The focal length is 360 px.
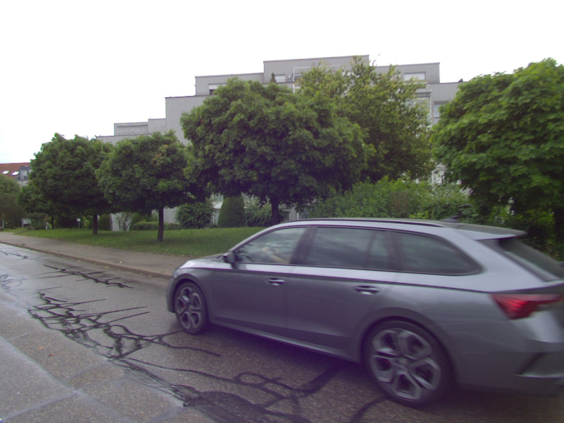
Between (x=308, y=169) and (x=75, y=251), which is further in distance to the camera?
(x=75, y=251)

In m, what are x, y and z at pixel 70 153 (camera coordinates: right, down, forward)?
(-10.98, -2.97, 18.02)

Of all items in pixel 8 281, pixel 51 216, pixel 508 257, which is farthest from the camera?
pixel 51 216

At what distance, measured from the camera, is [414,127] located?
14261mm

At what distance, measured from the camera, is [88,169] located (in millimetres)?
17686

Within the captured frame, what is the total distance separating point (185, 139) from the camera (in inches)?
424

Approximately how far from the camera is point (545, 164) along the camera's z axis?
598 centimetres

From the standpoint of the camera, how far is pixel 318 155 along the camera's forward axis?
9266mm

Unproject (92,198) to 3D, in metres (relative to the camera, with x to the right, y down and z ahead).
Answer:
(-10.28, -0.67, 18.85)

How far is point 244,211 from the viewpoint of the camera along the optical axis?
2334 cm

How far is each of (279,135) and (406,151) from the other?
17.4 ft

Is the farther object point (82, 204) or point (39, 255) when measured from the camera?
point (82, 204)

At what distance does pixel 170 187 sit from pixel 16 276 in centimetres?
600

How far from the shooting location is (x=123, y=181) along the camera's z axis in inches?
542

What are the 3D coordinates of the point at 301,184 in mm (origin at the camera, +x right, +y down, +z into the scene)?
(488, -677, 9352)

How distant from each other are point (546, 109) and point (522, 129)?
430mm

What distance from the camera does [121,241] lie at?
18.0 metres

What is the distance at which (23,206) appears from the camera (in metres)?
32.7

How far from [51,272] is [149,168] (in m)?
5.43

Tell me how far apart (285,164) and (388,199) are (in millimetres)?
2684

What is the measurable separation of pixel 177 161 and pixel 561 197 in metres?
11.7

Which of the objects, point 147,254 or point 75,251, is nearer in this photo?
point 147,254

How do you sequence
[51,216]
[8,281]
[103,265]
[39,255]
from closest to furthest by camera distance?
[8,281] → [103,265] → [39,255] → [51,216]
